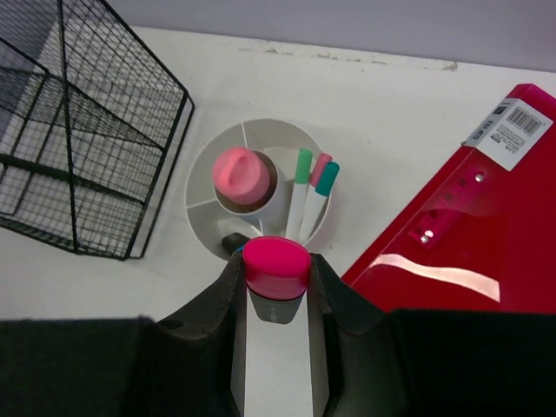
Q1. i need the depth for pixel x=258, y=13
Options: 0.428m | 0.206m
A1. 0.428m

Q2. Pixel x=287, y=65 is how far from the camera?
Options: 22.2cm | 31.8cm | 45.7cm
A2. 45.7cm

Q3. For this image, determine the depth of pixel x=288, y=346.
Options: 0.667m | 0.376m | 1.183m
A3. 0.376m

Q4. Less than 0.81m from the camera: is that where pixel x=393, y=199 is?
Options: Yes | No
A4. Yes

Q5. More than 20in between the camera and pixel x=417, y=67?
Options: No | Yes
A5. No

